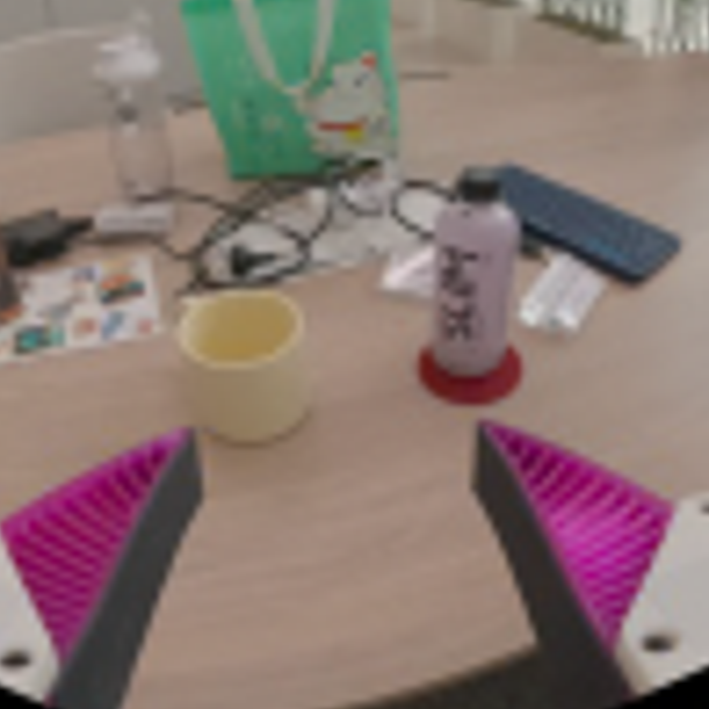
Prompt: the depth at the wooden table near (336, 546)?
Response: Approximately 0.413 m

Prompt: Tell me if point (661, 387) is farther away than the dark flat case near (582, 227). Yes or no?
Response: No

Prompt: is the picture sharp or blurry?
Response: it's pretty blurry, with the fine details smeared out.

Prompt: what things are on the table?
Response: a mug, bottles, a gift bag, cables, stickers, a dark blue case and some small packets

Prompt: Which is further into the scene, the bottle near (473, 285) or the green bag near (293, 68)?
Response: The green bag

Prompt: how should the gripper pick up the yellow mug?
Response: grip it gently around the sides and keep it upright

